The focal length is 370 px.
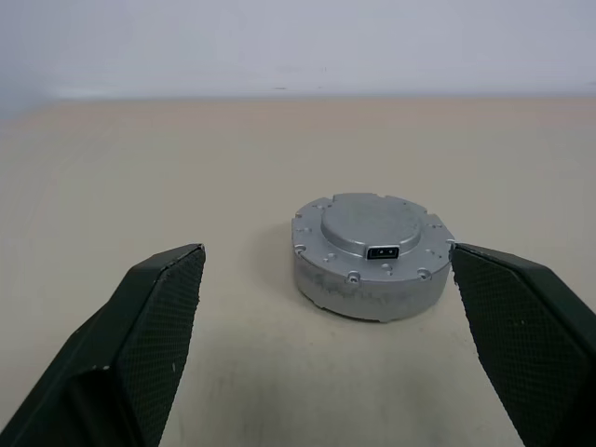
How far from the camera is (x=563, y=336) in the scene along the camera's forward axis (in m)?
0.061

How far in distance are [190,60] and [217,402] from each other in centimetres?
48.7

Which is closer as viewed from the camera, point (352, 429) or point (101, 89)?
point (352, 429)

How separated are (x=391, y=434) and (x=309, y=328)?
0.062 meters

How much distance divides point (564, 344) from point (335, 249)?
125mm

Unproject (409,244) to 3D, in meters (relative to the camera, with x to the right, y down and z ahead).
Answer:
(0.054, 0.010, 0.180)

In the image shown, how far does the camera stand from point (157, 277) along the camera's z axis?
73 mm

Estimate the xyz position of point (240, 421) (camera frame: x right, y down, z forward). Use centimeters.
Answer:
(-2.2, 7.6, 14.1)

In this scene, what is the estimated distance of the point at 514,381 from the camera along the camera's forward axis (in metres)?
0.074

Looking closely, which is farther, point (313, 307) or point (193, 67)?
point (193, 67)

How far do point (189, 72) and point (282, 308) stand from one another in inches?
17.45

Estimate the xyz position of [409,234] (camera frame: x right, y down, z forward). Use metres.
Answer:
(0.055, 0.005, 0.182)

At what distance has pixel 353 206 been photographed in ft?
0.676

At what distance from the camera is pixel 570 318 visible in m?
0.063

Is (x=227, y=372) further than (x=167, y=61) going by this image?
No

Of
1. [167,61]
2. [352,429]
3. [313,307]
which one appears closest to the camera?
[352,429]

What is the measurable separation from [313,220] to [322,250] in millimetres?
26

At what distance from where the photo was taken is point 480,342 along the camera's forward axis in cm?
8.7

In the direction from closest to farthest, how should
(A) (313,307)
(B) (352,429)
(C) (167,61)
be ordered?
1. (B) (352,429)
2. (A) (313,307)
3. (C) (167,61)

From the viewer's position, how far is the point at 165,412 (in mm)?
73

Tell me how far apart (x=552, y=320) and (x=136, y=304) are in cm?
7.4

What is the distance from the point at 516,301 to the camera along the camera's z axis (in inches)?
2.89

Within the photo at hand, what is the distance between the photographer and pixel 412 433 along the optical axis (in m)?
0.131
